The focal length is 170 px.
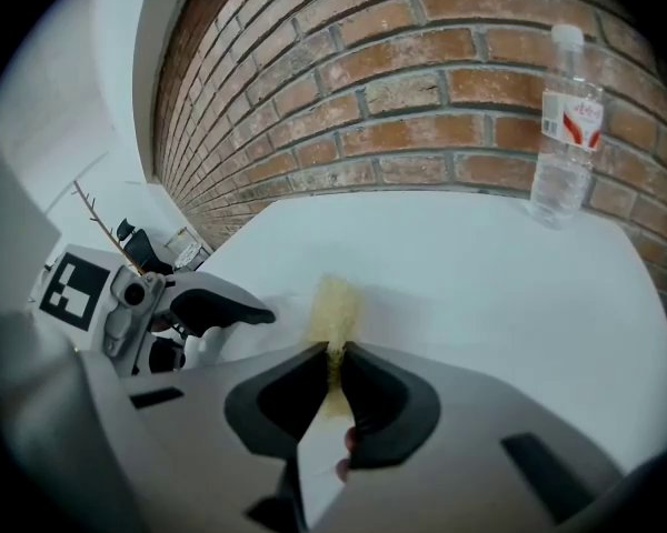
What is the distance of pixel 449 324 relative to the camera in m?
0.114

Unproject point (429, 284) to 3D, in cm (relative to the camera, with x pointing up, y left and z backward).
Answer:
(-1.7, -9.0, -14.4)

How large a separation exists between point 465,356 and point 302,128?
1.388ft

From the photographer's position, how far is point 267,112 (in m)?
0.279

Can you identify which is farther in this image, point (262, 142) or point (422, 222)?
point (262, 142)

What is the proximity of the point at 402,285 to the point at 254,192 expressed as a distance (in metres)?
0.588

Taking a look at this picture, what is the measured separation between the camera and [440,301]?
0.130 m

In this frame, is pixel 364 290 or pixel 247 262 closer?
pixel 364 290

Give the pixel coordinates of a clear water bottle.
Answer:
(563, 127)

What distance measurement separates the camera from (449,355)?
3.91 inches

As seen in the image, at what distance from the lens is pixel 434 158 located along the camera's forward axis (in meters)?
0.211

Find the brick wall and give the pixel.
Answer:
(418, 78)

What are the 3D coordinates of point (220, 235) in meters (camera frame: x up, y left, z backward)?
(0.247, 0.924, -1.211)

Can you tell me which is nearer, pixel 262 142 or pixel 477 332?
pixel 477 332

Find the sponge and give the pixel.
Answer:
(336, 308)

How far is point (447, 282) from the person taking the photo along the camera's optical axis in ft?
0.456

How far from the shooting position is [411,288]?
0.490 feet

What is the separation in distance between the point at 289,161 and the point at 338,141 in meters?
0.149

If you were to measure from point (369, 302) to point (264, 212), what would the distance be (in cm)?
42.8

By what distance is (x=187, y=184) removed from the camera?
85.9 cm
